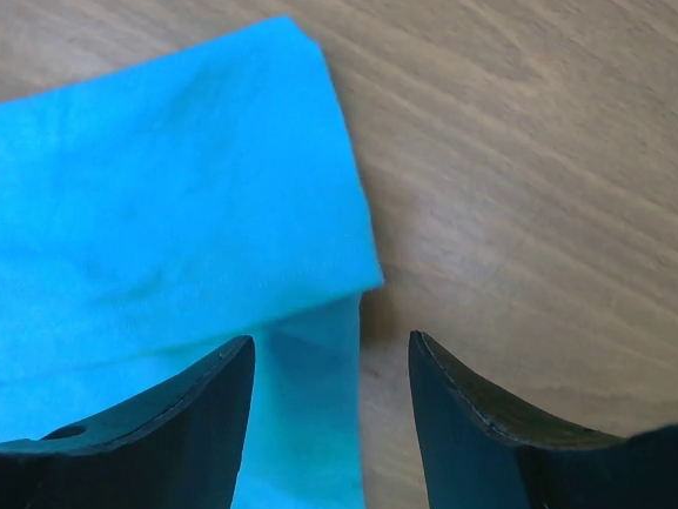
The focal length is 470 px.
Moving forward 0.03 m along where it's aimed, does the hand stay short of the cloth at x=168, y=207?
Yep.

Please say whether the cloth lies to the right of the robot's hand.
Nope.

